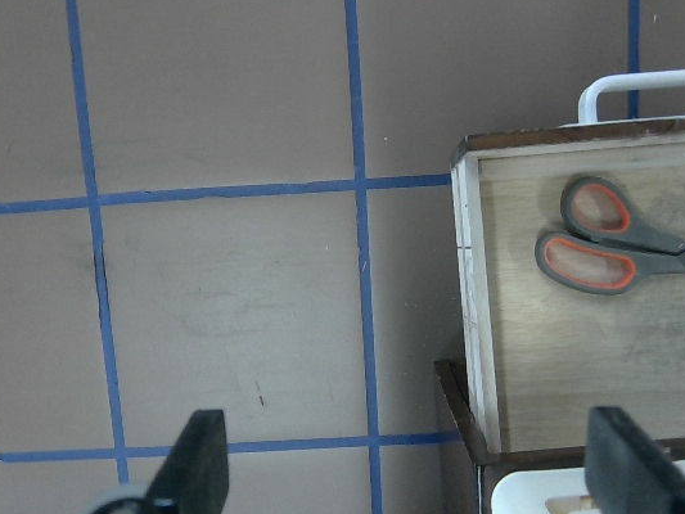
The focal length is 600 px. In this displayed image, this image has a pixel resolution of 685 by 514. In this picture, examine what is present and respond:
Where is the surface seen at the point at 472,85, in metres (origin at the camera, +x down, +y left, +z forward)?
(-0.149, -0.112, 0.519)

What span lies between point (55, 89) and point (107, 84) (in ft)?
0.151

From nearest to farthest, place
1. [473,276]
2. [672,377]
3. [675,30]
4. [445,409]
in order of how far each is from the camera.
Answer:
[473,276], [672,377], [445,409], [675,30]

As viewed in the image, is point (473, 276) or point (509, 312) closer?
point (473, 276)

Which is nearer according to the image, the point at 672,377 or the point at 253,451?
the point at 672,377

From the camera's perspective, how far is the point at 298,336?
54.9cm

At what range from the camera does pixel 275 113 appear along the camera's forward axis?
530 millimetres

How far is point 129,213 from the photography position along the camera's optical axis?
54.5 cm

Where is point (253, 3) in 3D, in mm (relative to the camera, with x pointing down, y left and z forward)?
(-218, 76, 522)

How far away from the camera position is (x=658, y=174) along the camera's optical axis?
413 millimetres

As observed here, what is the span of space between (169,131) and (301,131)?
0.117m

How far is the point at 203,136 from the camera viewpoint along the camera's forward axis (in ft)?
1.756

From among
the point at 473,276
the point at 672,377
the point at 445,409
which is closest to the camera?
the point at 473,276

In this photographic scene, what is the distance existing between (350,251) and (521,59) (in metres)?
0.222

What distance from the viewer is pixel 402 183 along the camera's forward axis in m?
0.531

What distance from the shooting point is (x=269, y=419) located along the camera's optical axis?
1.829 feet

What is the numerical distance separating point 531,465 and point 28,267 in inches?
18.18

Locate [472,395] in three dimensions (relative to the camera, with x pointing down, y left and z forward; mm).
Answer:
(96, -90, 411)

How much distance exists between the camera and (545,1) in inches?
20.05

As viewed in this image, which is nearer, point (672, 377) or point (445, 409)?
point (672, 377)

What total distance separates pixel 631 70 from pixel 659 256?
0.198 m

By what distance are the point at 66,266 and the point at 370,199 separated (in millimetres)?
282

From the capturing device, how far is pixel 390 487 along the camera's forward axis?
0.559 meters
